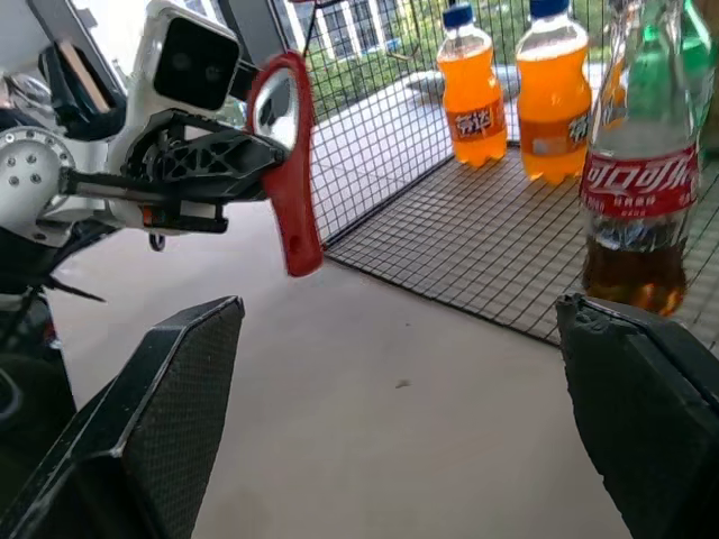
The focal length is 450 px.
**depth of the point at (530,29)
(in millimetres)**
approximately 378 millimetres

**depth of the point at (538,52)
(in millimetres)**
approximately 351 millimetres

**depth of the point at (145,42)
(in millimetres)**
approximately 233 millimetres

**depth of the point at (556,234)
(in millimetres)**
approximately 352 millimetres

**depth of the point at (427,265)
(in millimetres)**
approximately 367 millimetres

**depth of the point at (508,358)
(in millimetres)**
approximately 272 millimetres

